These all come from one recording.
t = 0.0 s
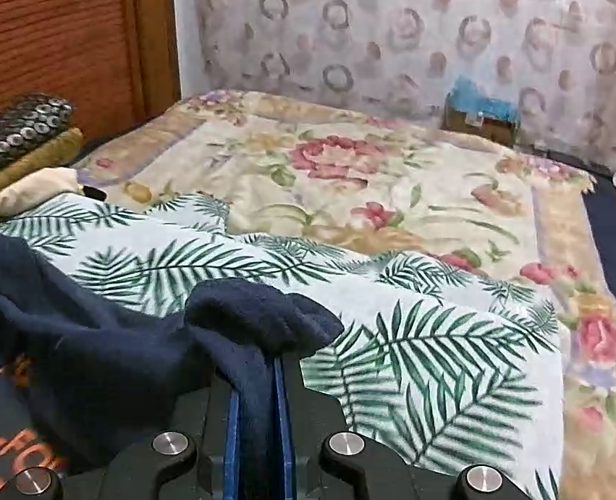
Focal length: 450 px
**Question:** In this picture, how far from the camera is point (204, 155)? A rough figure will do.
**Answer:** Maybe 1092 mm.

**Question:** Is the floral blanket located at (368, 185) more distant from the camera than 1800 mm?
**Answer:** no

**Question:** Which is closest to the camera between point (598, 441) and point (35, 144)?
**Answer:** point (35, 144)

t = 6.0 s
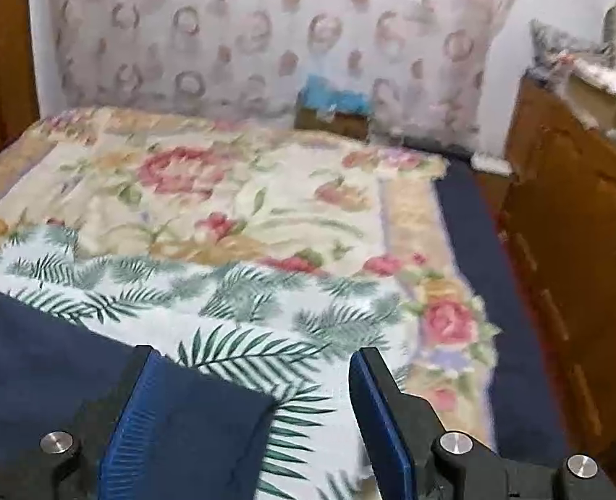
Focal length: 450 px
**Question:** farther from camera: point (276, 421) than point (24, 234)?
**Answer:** no

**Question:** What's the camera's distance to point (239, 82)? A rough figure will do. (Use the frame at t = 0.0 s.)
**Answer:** I'd estimate 2187 mm.

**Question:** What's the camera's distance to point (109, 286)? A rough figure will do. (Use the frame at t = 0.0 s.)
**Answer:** I'd say 314 mm.

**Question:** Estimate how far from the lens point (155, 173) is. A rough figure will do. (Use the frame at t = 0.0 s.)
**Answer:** Somewhere near 1001 mm.

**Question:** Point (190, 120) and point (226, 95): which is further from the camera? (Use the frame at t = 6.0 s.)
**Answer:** Probably point (226, 95).

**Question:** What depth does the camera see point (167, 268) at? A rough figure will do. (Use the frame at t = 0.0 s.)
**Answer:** 338 mm, roughly.

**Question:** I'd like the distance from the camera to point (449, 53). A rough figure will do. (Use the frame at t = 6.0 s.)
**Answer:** Maybe 1849 mm.

